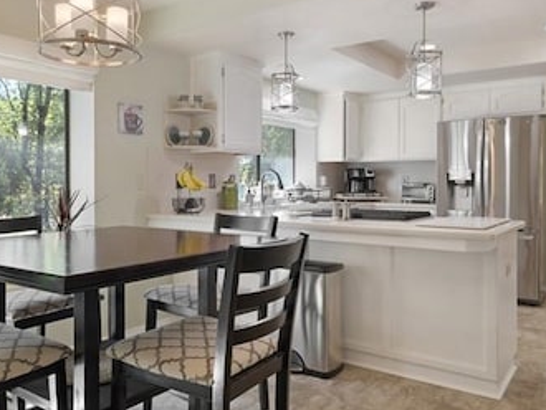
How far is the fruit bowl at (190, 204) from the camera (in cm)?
415.6
